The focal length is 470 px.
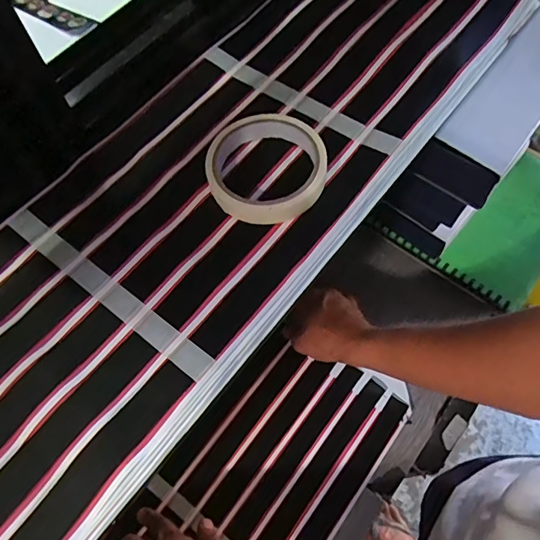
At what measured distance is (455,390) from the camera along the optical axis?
0.43 meters

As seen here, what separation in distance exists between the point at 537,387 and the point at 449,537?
230 mm

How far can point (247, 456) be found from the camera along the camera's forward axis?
1.894 feet

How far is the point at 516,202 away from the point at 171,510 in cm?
60.2

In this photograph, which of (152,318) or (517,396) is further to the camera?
(517,396)

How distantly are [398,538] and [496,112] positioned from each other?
1.09 m

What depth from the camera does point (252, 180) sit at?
22.07 inches

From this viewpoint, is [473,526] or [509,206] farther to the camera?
[509,206]

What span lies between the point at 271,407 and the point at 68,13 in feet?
1.67

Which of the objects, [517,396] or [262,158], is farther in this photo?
[262,158]

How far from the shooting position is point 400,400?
590 mm

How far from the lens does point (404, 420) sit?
22.98 inches

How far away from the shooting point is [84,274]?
1.135 ft

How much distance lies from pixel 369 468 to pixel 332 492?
5.3 centimetres

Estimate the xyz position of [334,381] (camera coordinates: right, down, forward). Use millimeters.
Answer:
(84, 144, 607)

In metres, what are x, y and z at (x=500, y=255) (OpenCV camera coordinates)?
(0.307, -0.019, 0.625)

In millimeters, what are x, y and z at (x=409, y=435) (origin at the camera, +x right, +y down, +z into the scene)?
(172, 205, 580)

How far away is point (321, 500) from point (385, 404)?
0.455ft

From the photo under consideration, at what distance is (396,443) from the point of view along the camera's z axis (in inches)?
22.63

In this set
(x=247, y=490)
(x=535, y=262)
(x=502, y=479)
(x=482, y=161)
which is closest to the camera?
(x=482, y=161)

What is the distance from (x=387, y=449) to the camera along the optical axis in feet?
1.87

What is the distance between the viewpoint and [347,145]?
15.29 inches

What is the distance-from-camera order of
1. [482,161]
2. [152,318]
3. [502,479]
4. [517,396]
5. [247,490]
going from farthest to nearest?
[247,490] → [502,479] → [482,161] → [517,396] → [152,318]
